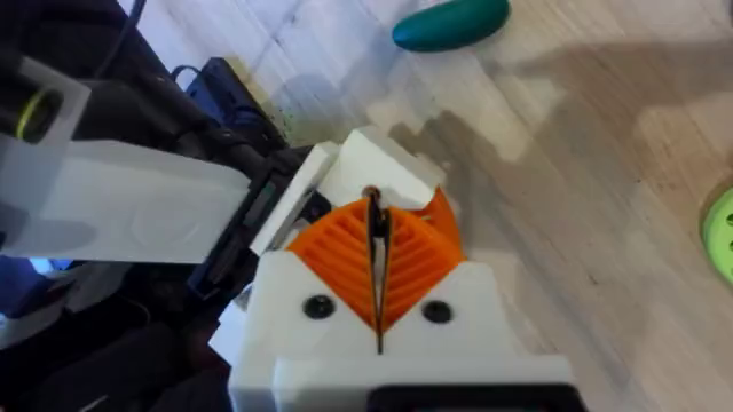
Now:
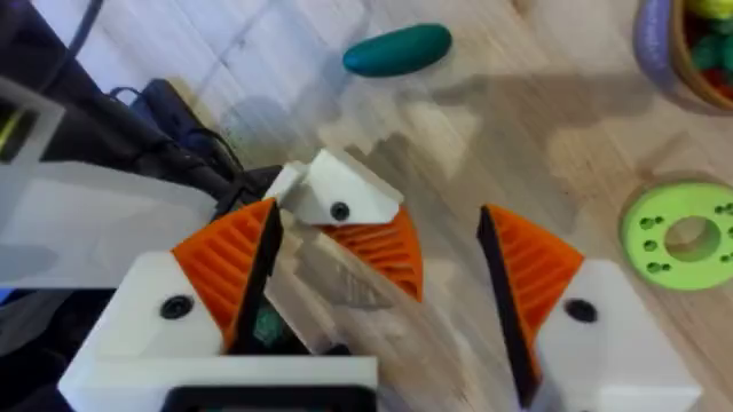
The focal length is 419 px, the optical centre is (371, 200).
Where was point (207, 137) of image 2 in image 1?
[256, 116]
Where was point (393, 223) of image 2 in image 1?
[428, 209]
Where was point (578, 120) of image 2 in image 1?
[657, 98]
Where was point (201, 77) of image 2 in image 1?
[255, 55]
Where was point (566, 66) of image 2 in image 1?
[645, 36]
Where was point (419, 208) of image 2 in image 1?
[470, 192]
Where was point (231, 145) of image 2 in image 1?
[281, 124]
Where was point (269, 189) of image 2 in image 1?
[299, 170]
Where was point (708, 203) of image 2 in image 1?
out of view
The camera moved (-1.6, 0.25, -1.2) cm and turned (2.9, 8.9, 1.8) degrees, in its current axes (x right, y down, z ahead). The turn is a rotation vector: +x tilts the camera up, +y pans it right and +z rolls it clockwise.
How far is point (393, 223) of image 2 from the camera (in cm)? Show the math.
Match in image 1: (428, 209)
Lens distortion: small
With the camera's turn undone = (428, 209) rotated by (-2.9, -8.9, -1.8) degrees = (363, 229)
Parallax in x = 363 − 393 = -30 px
Pixels from centre = 363 − 371 = -8 px
Depth = (focal length × move right − pixels from centre × move ahead) / parallax = (419 × (-1.6) − (-8) × (-1.2)) / (-30) = (-670.4 − 9.6) / (-30) = -680 / (-30) = 22.7 cm
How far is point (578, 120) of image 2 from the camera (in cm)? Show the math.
Match in image 1: (657, 98)
Lens distortion: small
With the camera's turn undone = (657, 98) rotated by (-2.9, -8.9, -1.8) degrees = (565, 121)
Parallax in x = 565 − 578 = -13 px
Pixels from centre = 565 − 371 = 194 px
Depth = (focal length × move right − pixels from centre × move ahead) / parallax = (419 × (-1.6) − 194 × (-1.2)) / (-13) = (-670.4 − (-232.8)) / (-13) = -437.6 / (-13) = 33.7 cm
